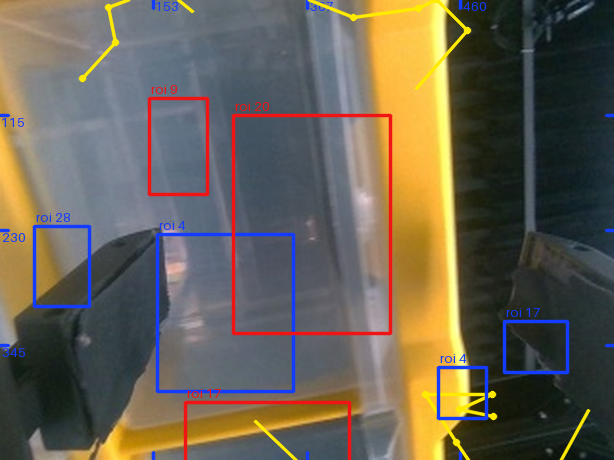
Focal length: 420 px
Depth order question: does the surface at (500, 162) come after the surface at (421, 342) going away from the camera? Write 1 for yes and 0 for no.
1
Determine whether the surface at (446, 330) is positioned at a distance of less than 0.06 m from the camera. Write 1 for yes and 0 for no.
0
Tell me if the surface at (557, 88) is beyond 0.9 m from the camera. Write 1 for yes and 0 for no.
1
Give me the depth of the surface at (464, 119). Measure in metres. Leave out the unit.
1.9
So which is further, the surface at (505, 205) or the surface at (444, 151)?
surface at (505, 205)
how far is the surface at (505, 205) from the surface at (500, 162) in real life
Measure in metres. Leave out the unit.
0.2
